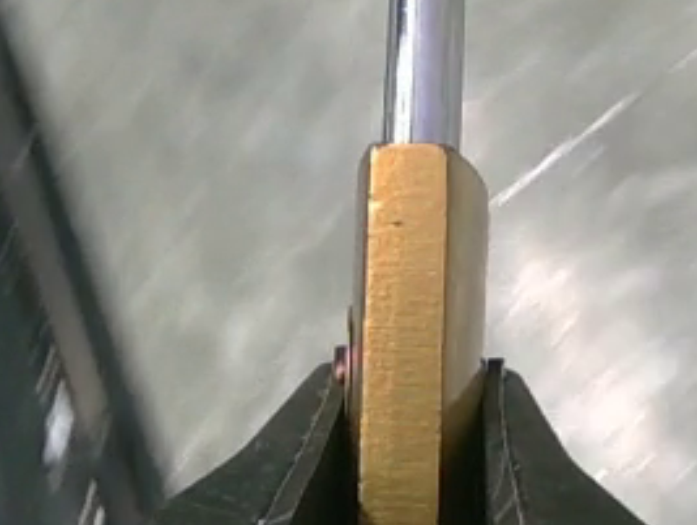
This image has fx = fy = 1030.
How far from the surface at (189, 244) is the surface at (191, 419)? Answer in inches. 2.7 inches
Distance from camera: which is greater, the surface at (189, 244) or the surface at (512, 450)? the surface at (189, 244)
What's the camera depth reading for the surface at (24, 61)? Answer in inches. 19.3 inches
